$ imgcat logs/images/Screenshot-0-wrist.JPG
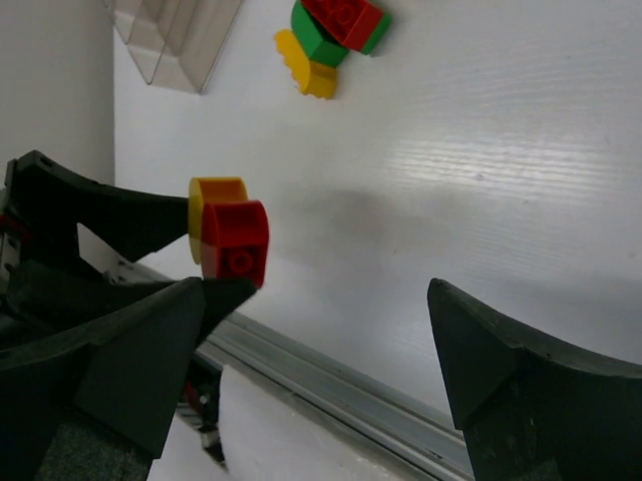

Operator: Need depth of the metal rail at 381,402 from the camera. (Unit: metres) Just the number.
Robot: 0.33
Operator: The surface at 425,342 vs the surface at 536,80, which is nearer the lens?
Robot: surface at 536,80
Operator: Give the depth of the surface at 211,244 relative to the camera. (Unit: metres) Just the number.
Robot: 0.24
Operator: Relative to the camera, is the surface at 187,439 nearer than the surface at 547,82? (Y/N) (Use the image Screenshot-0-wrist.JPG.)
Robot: N
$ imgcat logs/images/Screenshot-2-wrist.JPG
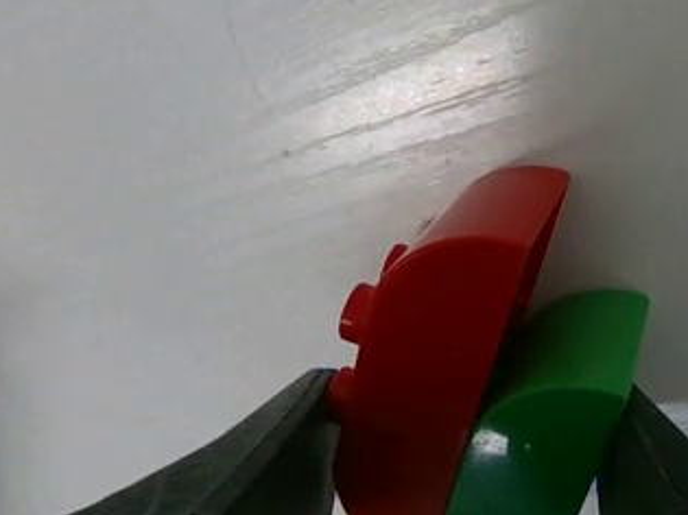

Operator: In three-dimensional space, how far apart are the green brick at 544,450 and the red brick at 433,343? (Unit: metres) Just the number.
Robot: 0.02
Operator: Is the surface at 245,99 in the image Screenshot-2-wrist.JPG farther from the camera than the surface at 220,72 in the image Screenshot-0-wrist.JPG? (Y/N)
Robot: N
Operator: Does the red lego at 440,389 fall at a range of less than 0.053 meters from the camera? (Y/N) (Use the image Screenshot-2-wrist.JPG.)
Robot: N
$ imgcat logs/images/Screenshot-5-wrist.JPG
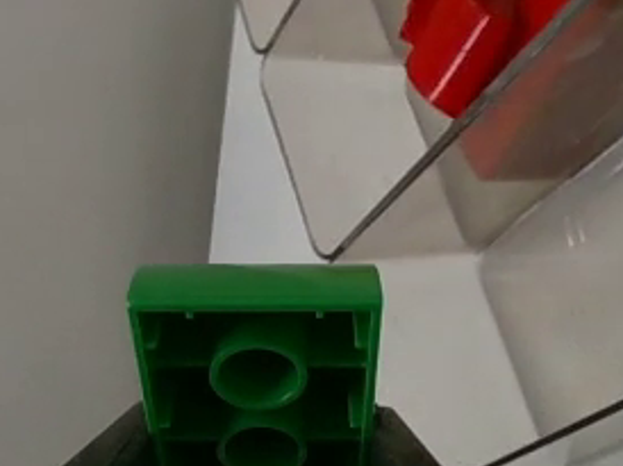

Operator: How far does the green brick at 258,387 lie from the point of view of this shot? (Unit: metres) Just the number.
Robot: 0.11
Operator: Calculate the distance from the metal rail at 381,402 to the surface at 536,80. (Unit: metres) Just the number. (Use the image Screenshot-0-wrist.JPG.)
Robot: 0.26
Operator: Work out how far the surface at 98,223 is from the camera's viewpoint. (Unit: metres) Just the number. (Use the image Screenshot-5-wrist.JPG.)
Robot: 0.52
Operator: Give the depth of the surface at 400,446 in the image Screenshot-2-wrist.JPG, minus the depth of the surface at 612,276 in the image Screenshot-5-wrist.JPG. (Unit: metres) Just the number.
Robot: -0.13
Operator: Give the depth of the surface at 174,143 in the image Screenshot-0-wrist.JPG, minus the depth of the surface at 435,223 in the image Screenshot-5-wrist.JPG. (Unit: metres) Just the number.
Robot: 0.25
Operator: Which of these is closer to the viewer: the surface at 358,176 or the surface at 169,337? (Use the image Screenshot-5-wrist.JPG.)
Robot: surface at 169,337
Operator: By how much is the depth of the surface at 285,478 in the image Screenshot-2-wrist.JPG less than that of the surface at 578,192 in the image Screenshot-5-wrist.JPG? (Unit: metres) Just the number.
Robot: 0.16
